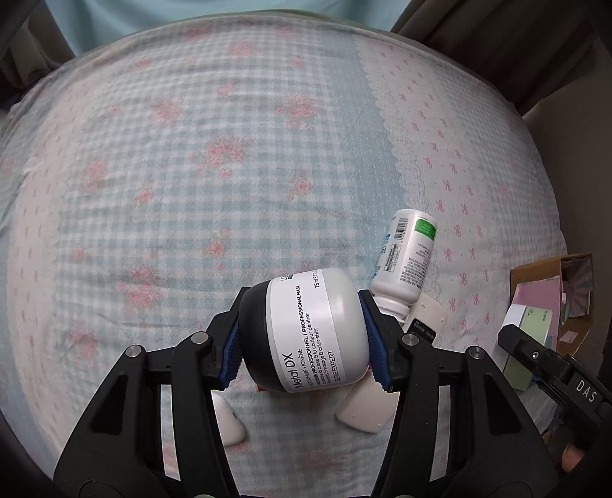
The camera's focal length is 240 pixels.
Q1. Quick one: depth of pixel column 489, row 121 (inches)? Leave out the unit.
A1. 13.7

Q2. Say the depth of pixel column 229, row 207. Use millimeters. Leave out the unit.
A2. 213

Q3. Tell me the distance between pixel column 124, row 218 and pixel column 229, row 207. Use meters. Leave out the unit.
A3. 0.117

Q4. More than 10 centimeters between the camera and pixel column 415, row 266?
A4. Yes.

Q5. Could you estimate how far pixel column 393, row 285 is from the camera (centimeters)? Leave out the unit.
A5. 18.9

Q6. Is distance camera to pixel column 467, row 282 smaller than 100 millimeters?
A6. No.

